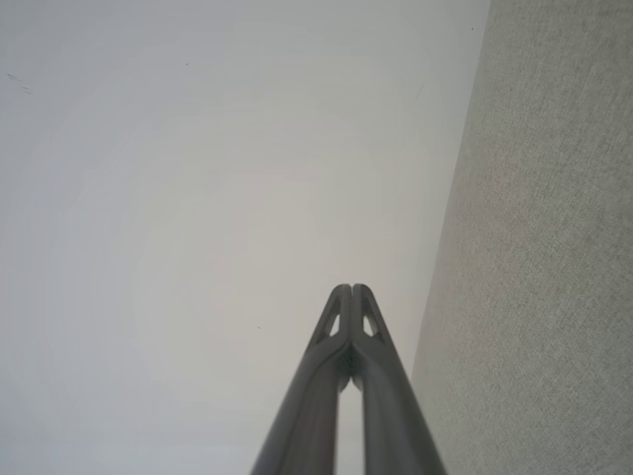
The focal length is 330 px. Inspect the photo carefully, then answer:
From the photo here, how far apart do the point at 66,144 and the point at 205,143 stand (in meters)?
0.189

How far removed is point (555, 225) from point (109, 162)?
54.8 centimetres

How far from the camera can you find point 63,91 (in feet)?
1.476

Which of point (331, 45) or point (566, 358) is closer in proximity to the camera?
point (566, 358)

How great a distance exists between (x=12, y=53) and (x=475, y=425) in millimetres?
680

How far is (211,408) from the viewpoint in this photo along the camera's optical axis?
70.4cm

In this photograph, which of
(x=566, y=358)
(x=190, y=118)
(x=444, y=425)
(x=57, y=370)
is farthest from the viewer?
(x=57, y=370)

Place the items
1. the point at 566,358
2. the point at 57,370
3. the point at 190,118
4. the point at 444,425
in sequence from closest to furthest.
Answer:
1. the point at 566,358
2. the point at 444,425
3. the point at 190,118
4. the point at 57,370

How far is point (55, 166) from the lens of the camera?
494 mm

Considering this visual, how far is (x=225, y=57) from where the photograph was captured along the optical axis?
1.473ft

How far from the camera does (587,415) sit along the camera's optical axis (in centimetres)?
14.6

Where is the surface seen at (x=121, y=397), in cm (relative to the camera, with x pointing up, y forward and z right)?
(-32.3, 68.5, -39.3)

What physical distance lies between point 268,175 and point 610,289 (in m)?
0.449

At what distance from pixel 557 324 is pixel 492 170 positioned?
12.8cm

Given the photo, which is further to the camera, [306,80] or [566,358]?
[306,80]

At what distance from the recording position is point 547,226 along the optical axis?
0.176m

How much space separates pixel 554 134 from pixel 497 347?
0.153 metres

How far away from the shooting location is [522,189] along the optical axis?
0.202 meters

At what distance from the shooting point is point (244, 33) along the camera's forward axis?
439 mm

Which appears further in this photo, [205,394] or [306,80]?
[205,394]

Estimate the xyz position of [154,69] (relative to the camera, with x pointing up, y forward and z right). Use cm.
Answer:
(22.3, 44.6, -21.4)

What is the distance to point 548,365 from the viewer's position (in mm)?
175

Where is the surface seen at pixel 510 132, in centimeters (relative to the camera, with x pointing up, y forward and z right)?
(7.6, 22.2, 13.9)
